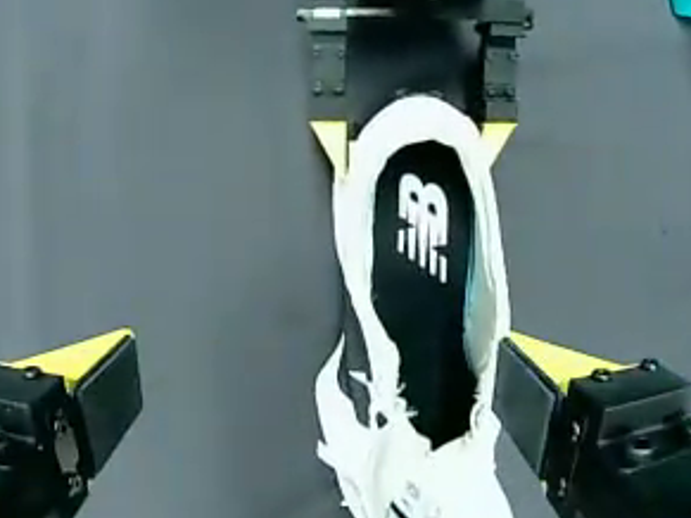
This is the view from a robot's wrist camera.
[request] Find out if the shoe @ x=419, y=362 is farther than 50 cm from the camera
(yes/no)
[reply] no
[request] Give me the range from the camera to point x=212, y=81.
[reply] The z-distance from the camera to point x=212, y=81 is 31.4 cm.
[request] how far away is the shoe @ x=419, y=362 from point x=585, y=376
[reply] The distance of point x=585, y=376 from the shoe @ x=419, y=362 is about 19.2 cm.
